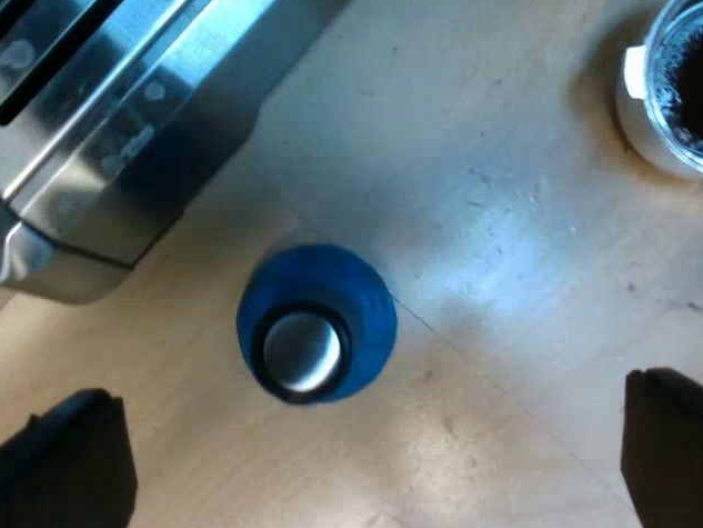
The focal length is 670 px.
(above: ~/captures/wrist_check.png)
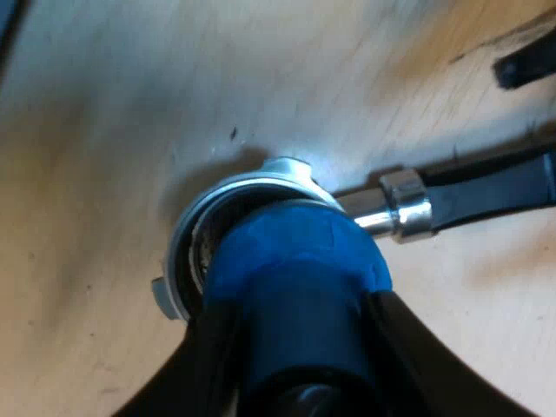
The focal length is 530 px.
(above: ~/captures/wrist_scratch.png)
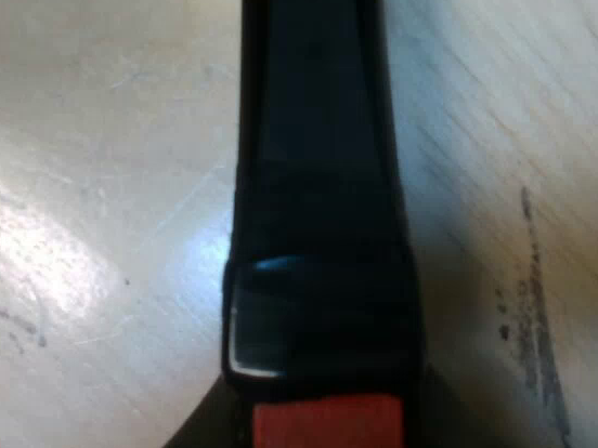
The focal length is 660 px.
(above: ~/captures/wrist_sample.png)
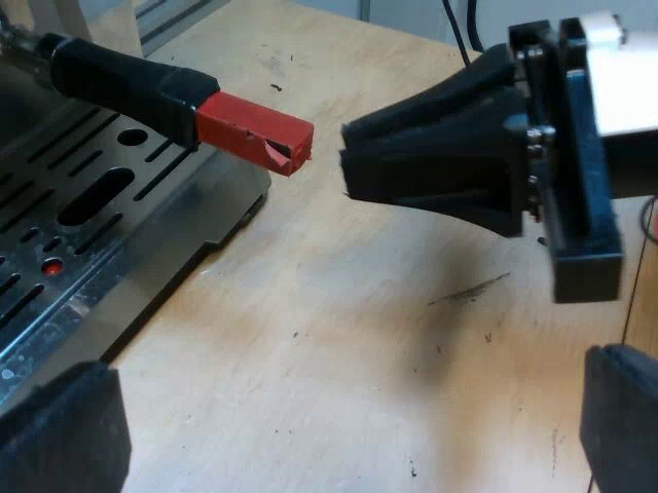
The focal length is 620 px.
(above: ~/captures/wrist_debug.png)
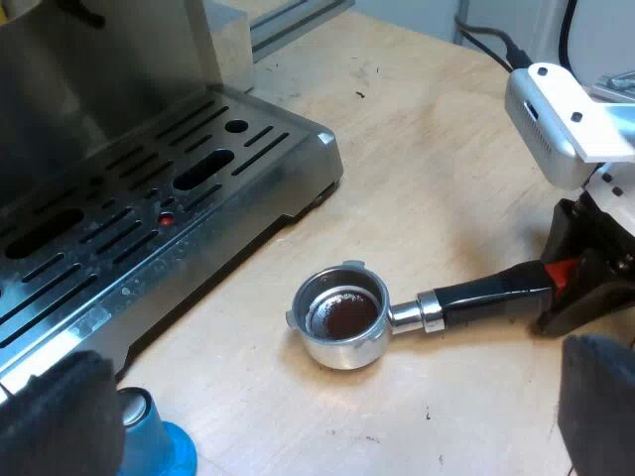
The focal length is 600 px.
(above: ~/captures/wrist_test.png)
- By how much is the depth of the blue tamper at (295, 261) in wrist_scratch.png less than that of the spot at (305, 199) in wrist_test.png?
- 349 mm
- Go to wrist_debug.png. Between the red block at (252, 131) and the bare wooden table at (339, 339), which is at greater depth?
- The bare wooden table
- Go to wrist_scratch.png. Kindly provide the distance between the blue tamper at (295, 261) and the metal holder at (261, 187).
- 39 mm
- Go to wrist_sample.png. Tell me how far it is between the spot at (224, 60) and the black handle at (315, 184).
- 62 mm
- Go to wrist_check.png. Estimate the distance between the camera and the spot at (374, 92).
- 224 mm
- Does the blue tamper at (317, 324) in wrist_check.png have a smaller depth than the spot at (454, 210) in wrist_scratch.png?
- Yes
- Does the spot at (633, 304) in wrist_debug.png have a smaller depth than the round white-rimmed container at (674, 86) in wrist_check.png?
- No
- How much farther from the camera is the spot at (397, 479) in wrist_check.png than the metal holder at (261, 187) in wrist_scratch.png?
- 68 mm
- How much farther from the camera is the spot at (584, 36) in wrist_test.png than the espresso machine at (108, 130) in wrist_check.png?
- 1062 mm
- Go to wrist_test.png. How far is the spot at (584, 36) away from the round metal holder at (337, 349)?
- 1130 mm
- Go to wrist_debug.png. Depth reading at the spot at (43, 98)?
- 406 mm
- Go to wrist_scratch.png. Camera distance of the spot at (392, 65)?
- 197 mm
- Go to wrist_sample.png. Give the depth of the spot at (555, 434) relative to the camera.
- 135 mm
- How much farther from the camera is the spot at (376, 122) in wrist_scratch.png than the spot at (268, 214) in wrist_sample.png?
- 110 mm
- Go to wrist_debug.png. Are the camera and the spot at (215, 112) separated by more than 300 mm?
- No
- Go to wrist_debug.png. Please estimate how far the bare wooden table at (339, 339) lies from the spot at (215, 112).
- 164 mm
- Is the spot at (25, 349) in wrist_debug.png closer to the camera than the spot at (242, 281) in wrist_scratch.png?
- No
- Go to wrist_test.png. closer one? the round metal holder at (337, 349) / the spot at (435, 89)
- The round metal holder at (337, 349)
